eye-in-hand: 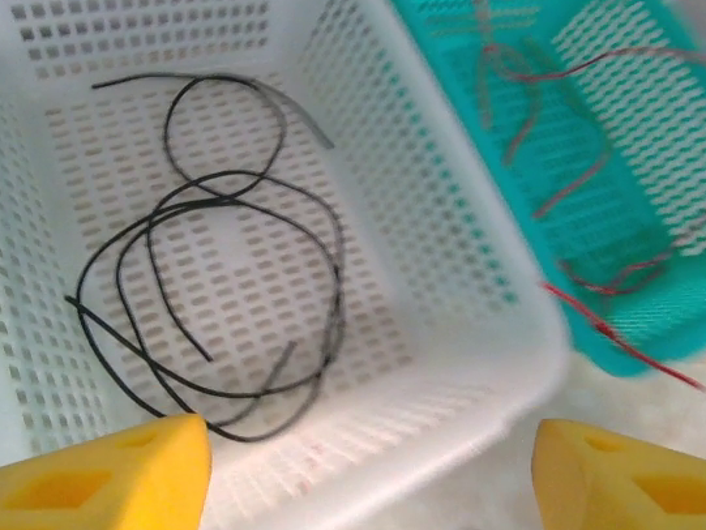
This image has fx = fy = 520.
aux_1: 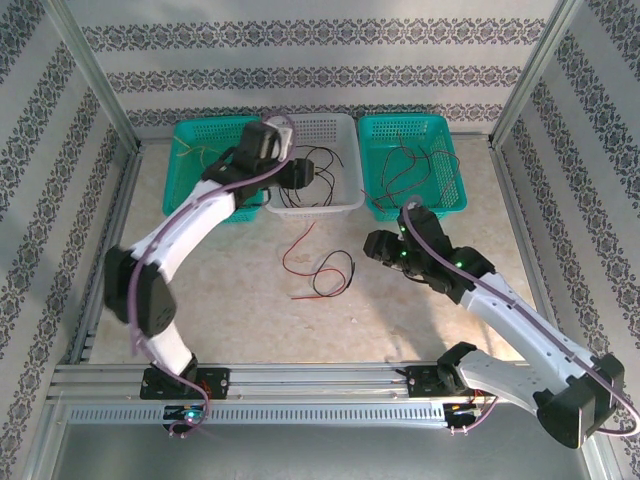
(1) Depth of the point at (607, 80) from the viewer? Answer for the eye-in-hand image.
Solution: 47.2 cm
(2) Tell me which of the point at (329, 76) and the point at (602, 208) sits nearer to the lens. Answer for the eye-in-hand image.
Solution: the point at (329, 76)
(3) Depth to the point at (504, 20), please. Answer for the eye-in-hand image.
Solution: 48.6 cm
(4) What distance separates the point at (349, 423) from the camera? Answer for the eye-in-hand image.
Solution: 30.5 cm
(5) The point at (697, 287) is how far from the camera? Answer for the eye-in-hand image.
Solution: 39.4 cm
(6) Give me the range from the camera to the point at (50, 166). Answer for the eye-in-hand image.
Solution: 33.2 cm
